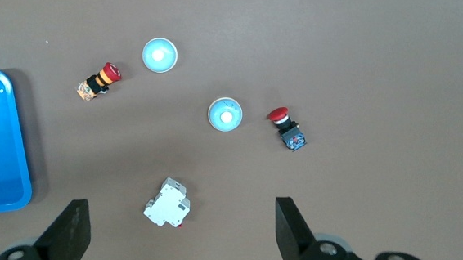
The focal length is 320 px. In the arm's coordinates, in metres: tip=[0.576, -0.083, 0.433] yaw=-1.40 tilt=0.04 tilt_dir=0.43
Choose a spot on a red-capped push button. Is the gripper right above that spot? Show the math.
Red-capped push button: pixel (278, 115)
Going straight down, the gripper lands at: (197, 102)
Error right in the picture ≈ 0.146 m
Error up in the picture ≈ -0.022 m
Picture right, in the arm's axes = (cos(yaw), sin(yaw)) = (cos(-1.40), sin(-1.40)) = (0.170, -0.985)
Picture up, in the arm's axes = (-sin(yaw), cos(yaw)) = (0.985, 0.170)
Move = error right * picture right + error up * picture up = 0.146 * (0.170, -0.985) + (-0.022) * (0.985, 0.170) = (0.003, -0.148) m
Target = tip + move = (0.576, -0.083) + (0.003, -0.148) = (0.579, -0.231) m
Length of the move = sqrt(0.003^2 + (-0.148)^2) = 0.148 m
Lined up (within 0.02 m)? 0.148 >= 0.02, so no
